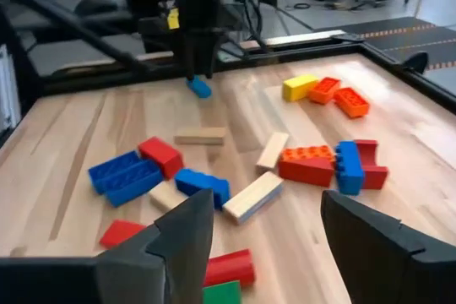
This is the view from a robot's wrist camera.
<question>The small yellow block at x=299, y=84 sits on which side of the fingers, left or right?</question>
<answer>right</answer>
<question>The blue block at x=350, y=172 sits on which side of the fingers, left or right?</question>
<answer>right</answer>
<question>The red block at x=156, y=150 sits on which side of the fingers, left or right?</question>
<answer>left</answer>
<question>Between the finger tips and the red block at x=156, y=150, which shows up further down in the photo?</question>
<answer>The finger tips</answer>
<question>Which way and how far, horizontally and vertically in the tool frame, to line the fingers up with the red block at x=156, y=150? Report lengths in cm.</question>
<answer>left 12.8 and down 6.8</answer>
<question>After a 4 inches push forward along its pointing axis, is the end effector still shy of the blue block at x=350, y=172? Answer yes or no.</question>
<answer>Yes</answer>
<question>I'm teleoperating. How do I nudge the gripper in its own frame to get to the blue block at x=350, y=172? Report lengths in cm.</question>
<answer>right 10.7, down 7.4 and forward 18.9</answer>
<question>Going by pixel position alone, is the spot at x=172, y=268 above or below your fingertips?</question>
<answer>Below</answer>
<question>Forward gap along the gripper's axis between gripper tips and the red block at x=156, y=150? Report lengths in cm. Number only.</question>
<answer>24.3</answer>
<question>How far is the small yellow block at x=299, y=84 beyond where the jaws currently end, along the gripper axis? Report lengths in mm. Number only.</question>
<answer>407</answer>
